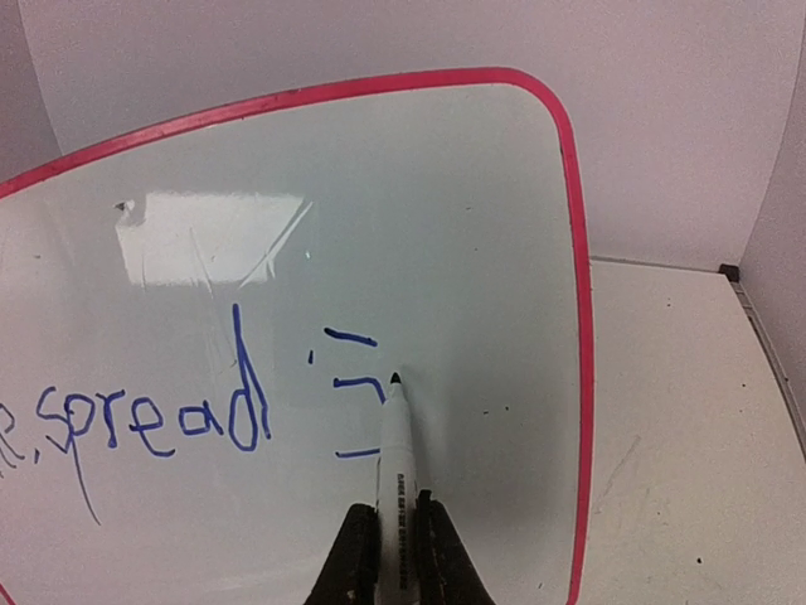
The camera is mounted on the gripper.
Query: How far is the marker near column 393, row 441 beyond where the jaws currently end, along the gripper axis?
A. 4.7 centimeters
B. 2.2 centimeters
C. 1.1 centimeters
D. 0.5 centimeters
Result: B. 2.2 centimeters
Query: pointing at the marker near column 393, row 441: required horizontal and vertical move
Result: 0.2 centimeters left, 0.5 centimeters up
